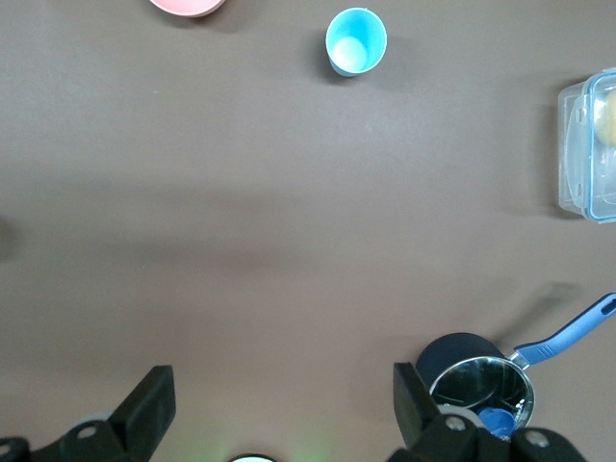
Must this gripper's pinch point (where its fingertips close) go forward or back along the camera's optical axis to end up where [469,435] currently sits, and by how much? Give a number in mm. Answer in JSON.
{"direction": "back", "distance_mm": 65}

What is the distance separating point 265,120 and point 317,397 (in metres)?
0.483

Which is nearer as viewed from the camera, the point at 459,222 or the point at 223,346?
the point at 459,222

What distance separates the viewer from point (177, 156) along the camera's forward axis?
57.3 cm

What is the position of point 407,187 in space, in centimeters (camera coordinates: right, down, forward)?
(15.3, -7.1, 58.5)

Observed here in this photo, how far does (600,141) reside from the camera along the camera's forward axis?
0.512 m

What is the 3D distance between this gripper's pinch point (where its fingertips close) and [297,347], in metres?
0.500

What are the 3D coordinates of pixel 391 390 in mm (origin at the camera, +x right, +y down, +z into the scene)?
(144, 282, 662)

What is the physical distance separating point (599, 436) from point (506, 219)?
457 millimetres

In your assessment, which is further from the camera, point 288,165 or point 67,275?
point 67,275

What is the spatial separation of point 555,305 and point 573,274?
59 mm

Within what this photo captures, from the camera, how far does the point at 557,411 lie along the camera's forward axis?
2.197 ft

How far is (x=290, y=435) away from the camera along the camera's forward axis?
68.2 cm

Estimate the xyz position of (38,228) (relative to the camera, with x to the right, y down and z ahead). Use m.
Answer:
(-0.439, -0.006, 0.597)

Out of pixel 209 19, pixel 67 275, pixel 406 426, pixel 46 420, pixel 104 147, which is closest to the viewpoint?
pixel 406 426

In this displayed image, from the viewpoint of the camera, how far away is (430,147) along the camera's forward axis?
572 millimetres

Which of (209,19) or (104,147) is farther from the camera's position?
(104,147)

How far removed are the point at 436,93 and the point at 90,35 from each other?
1.686 feet

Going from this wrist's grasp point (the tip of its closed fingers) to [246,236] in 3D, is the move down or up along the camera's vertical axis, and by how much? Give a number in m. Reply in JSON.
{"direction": "up", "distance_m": 0.054}

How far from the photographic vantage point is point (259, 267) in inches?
24.08

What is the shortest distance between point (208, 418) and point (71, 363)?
25.9cm

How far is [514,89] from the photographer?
1.816ft

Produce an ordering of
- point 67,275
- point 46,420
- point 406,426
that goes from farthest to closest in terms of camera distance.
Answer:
point 46,420 → point 67,275 → point 406,426

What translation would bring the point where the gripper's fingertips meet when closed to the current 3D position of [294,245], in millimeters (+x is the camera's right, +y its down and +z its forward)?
(-16, -38, 440)

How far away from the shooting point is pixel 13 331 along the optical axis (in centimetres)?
63.6

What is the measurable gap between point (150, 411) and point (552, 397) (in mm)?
766

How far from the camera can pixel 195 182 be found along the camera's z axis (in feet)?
1.909
